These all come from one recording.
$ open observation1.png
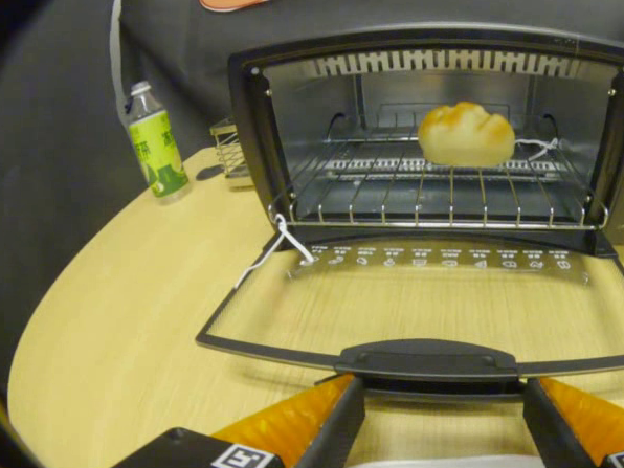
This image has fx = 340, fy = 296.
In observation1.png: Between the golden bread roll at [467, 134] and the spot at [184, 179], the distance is 41.0 cm.
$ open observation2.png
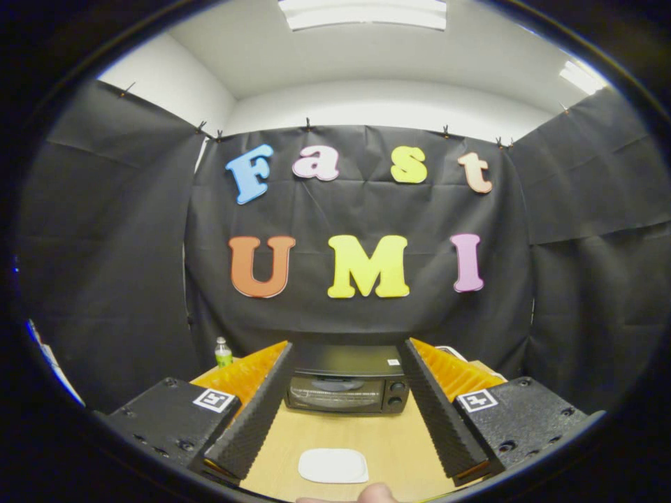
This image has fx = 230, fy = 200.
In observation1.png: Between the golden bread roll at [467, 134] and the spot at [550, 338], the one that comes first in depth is the spot at [550, 338].
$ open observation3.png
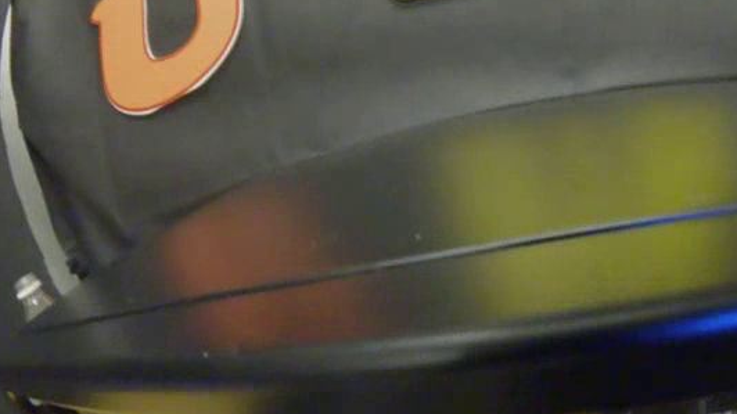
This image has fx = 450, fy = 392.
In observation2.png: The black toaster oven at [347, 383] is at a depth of 45.9 cm.
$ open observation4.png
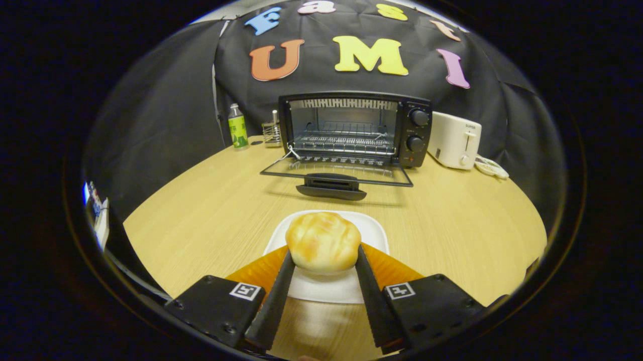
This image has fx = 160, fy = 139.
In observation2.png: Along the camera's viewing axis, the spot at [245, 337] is 87.3 cm out.
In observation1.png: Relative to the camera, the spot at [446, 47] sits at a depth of 15.8 cm.
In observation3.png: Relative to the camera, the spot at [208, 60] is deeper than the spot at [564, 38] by 12.5 cm.
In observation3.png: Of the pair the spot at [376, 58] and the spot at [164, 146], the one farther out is the spot at [164, 146].
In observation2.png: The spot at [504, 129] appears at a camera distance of 132.4 cm.
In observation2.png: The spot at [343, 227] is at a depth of 98.9 cm.
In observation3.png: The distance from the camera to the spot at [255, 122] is 50.4 cm.
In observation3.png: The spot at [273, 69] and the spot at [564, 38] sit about 31.4 cm from each other.
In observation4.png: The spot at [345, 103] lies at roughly 30.0 cm from the camera.
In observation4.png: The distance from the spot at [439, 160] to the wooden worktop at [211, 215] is 57.1 cm.
